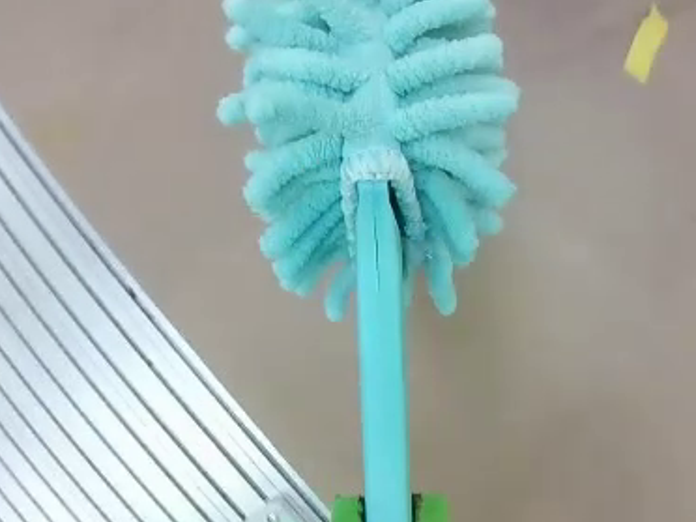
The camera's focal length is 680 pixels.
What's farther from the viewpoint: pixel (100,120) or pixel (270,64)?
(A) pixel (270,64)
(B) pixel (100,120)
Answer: B
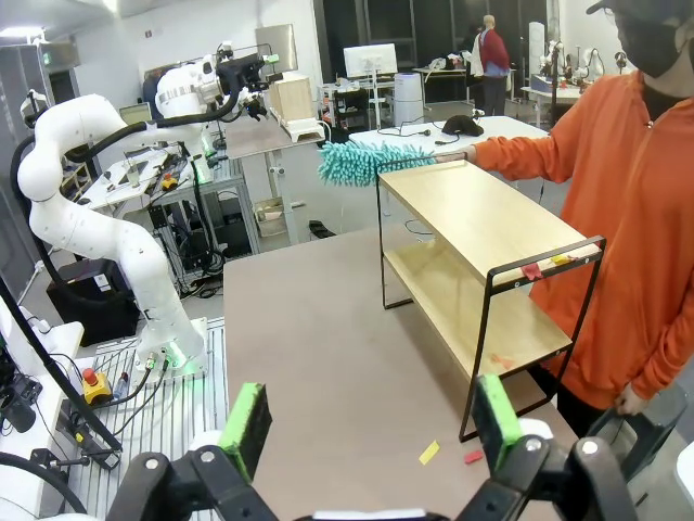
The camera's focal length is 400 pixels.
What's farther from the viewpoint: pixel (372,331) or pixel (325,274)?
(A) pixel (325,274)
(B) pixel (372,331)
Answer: A
